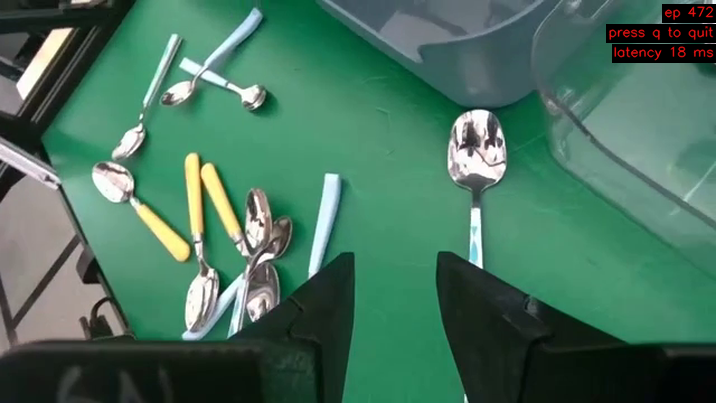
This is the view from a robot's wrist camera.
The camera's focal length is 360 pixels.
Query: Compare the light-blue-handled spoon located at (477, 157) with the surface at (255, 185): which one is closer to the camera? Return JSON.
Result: {"estimate": "light-blue-handled spoon located at (477, 157)"}
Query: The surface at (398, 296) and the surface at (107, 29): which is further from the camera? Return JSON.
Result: {"estimate": "surface at (107, 29)"}
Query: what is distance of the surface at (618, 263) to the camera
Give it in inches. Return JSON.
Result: {"estimate_in": 8.8}
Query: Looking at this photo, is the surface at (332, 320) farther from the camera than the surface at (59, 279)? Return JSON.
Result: {"estimate": false}
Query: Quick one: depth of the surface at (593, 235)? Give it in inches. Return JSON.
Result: {"estimate_in": 9.1}
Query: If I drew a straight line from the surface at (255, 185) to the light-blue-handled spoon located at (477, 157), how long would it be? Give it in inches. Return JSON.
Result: {"estimate_in": 8.4}
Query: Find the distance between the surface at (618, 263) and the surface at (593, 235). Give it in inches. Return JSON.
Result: {"estimate_in": 0.8}
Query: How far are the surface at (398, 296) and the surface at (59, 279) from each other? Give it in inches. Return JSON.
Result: {"estimate_in": 89.5}
